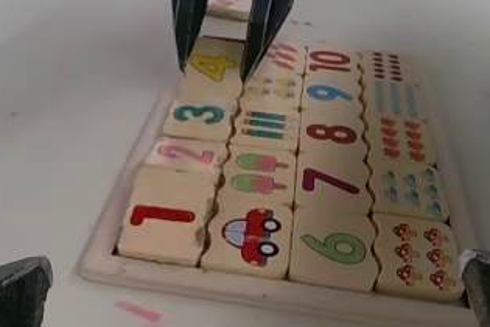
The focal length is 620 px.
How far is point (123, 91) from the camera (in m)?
0.294
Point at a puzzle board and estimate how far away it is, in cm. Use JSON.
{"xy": [296, 189], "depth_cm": 23.3}
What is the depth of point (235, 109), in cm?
27.6
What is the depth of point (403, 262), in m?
0.204
